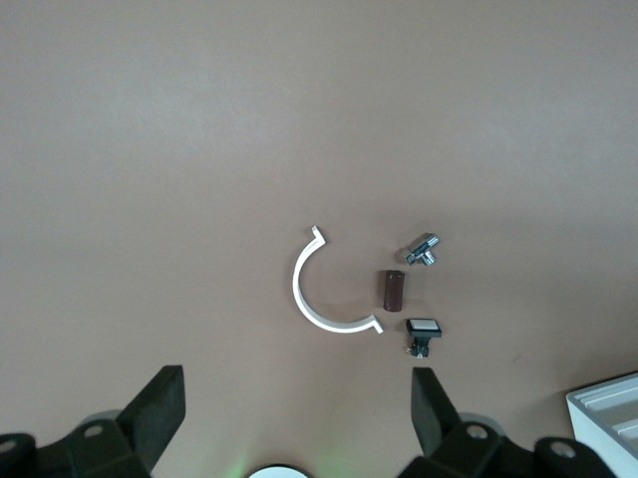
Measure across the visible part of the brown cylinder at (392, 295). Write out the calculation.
True span ≈ 6.6 cm
Opposite edges: (391, 311), (395, 269)
Span in pixels = sqrt((395 - 391)^2 + (311 - 269)^2) = 42 px
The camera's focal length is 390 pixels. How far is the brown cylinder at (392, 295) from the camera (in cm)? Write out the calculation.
Distance from the camera = focal length * true span / span in pixels = 390 * 6.6 / 42 = 61.3 cm
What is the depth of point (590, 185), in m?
0.591
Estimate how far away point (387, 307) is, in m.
0.605
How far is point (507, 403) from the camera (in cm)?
67.3
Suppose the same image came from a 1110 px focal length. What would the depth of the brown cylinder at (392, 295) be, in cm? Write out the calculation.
Distance from the camera = focal length * true span / span in pixels = 1110 * 6.6 / 42 = 174.4 cm
